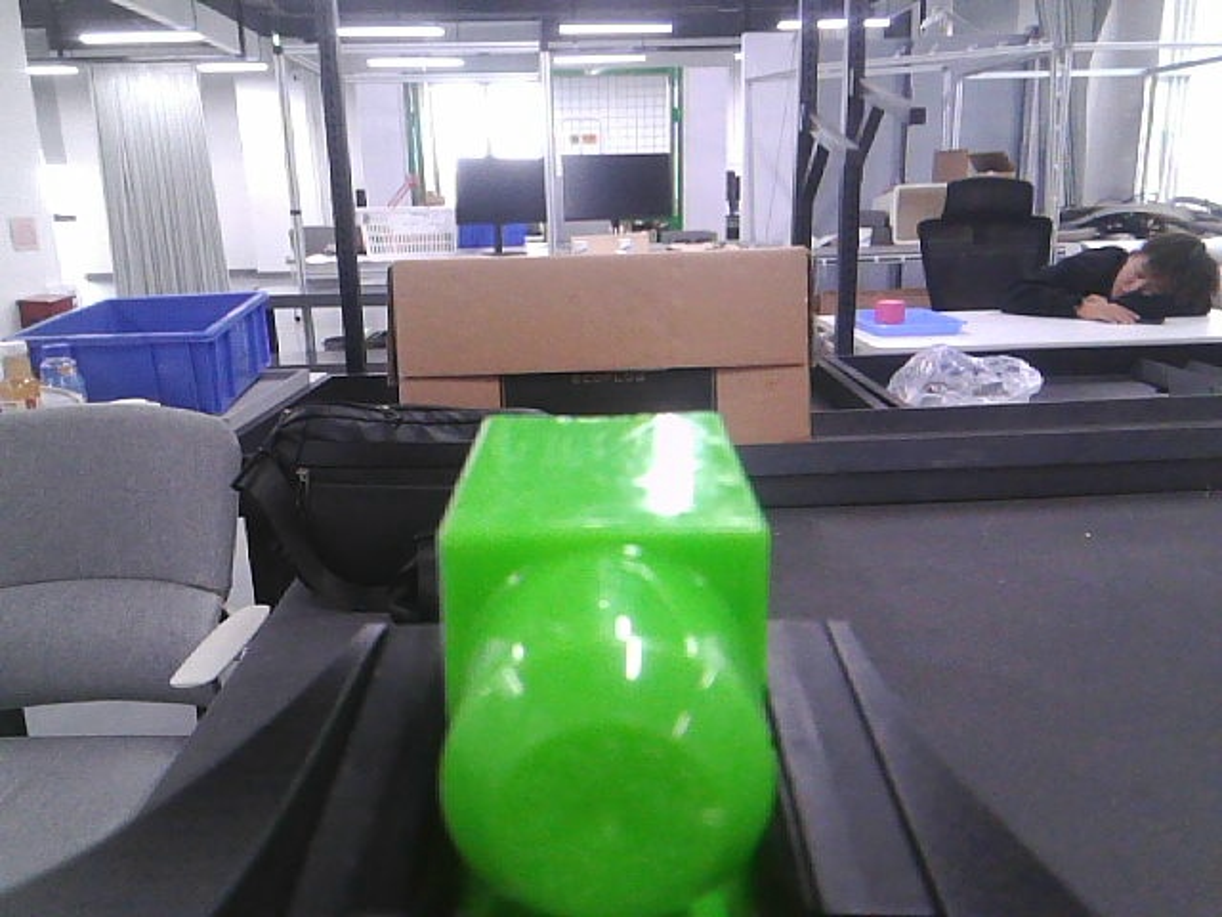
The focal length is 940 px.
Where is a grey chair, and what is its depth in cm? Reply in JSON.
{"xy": [105, 554], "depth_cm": 126.0}
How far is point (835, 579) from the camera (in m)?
0.865
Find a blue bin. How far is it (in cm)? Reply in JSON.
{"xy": [144, 344], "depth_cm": 153.8}
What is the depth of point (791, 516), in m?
1.030
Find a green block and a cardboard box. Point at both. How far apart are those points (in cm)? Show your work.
Green block: at (606, 518), depth ≈ 8.6 cm
Cardboard box: at (602, 316), depth ≈ 101.7 cm
Gap across the image ≈ 11.8 cm
Depth gap = 101.7 - 8.6 = 93.1 cm
Distance = √(gap across the image² + depth gap²) = √(11.8² + 93.1²) = 93.8 cm
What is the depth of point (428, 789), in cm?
8.5
